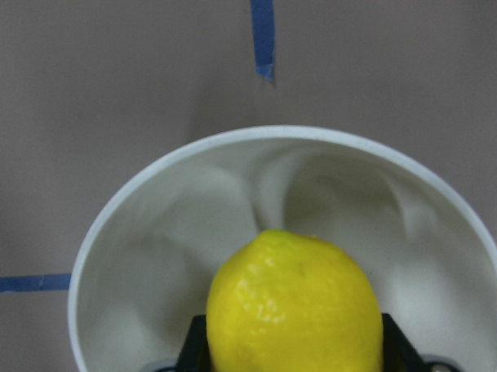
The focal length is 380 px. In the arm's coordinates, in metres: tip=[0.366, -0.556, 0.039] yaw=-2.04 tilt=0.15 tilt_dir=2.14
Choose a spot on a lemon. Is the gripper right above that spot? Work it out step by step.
Lemon: at (295, 324)
Going straight down, the gripper lands at: (291, 333)
Offset right in the picture ≈ 0.002 m
Offset up in the picture ≈ 0.022 m
Picture right, in the arm's axes = (cos(yaw), sin(yaw)) = (cos(-2.04), sin(-2.04)) = (-0.452, -0.892)
Picture up, in the arm's axes = (-sin(yaw), cos(yaw)) = (0.892, -0.452)
Move = offset right · picture right + offset up · picture up = 0.002 · (-0.452, -0.892) + 0.022 · (0.892, -0.452) = (0.019, -0.012) m
Target = tip + move = (0.366, -0.556) + (0.019, -0.012) = (0.385, -0.568) m
Length of the move = √(0.019² + (-0.012)²) = 0.022 m
Lined up (within 0.02 m)? 0.022 ≥ 0.02, so no
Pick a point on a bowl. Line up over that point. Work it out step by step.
Bowl: at (155, 248)
Going straight down, the gripper lands at: (291, 333)
Offset right in the picture ≈ -0.066 m
Offset up in the picture ≈ 0.028 m
Picture right, in the arm's axes = (cos(yaw), sin(yaw)) = (cos(-2.04), sin(-2.04)) = (-0.452, -0.892)
Picture up, in the arm's axes = (-sin(yaw), cos(yaw)) = (0.892, -0.452)
Move = offset right · picture right + offset up · picture up = -0.066 · (-0.452, -0.892) + 0.028 · (0.892, -0.452) = (0.055, 0.046) m
Target = tip + move = (0.366, -0.556) + (0.055, 0.046) = (0.421, -0.510) m
Length of the move = √(0.055² + 0.046²) = 0.072 m
Lined up already (within 0.02 m)? 0.072 ≥ 0.02, so no
